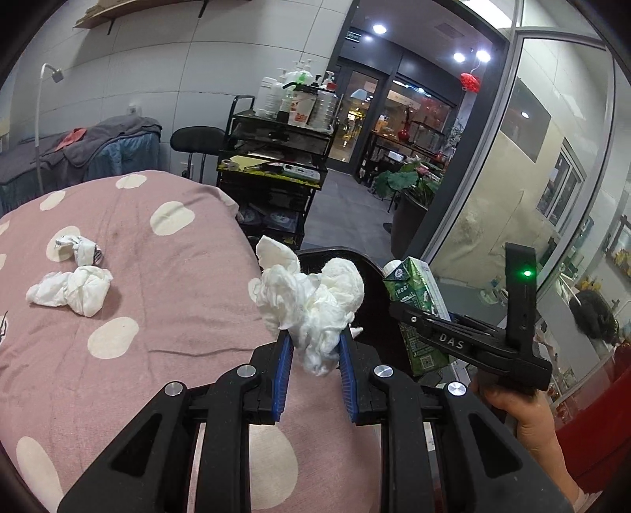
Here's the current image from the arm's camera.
In camera coordinates, the tissue wad @ [312, 300] has a depth of 12.3 cm.
From the camera's viewpoint, the farther of the surface at [348, 238] and the bedspread @ [158, 300] is the surface at [348, 238].
Between the surface at [320, 406] and the bedspread @ [158, 300], the distance is 19.9 cm.
Looking through the camera, the surface at [378, 319] is about 48.6 cm away.
